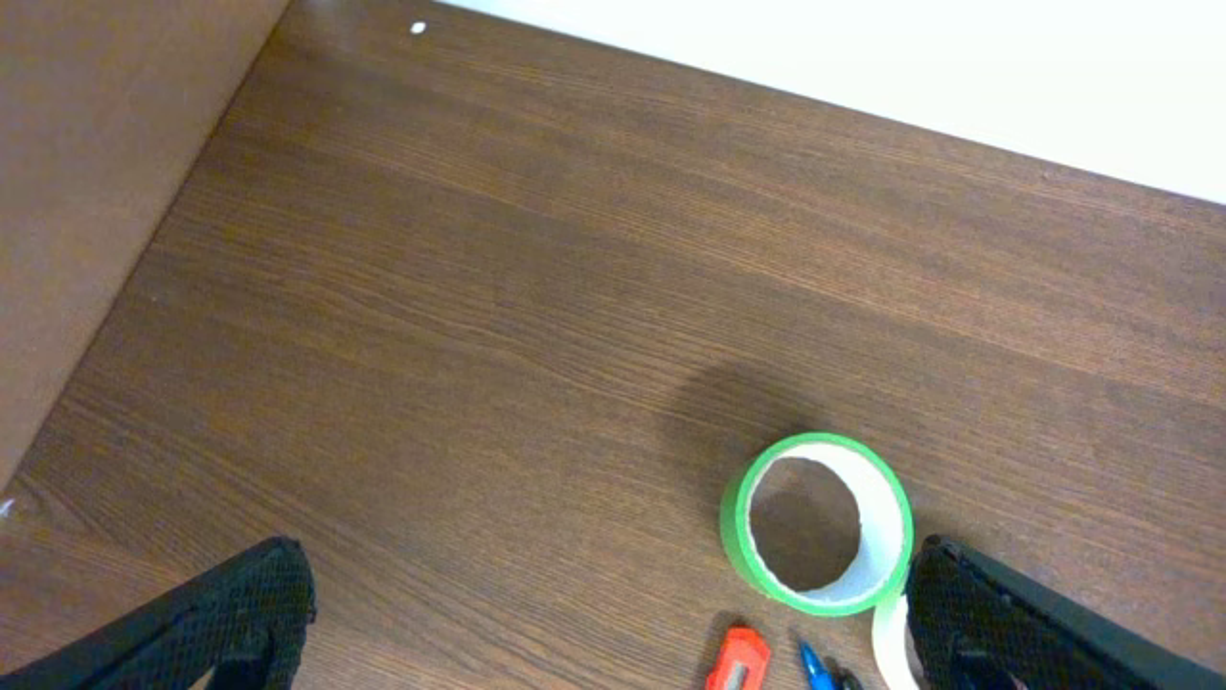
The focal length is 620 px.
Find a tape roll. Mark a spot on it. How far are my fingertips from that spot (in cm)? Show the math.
Where the fingertips would meet: pixel (608, 566), depth: about 9.5 cm
Tape roll: pixel (874, 574), depth: about 32.0 cm
Forward = object depth - fingertip depth = 32.0 - 9.5 = 22.5 cm
Right of the fingertips: about 13.5 cm
Down from the fingertips: about 8.4 cm
Distance = sqrt(forward^2 + right^2 + down^2) = sqrt(22.5^2 + 13.5^2 + 8.4^2) = 27.6 cm
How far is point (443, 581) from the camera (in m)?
0.35
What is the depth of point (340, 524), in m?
0.36
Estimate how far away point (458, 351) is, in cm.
39.4
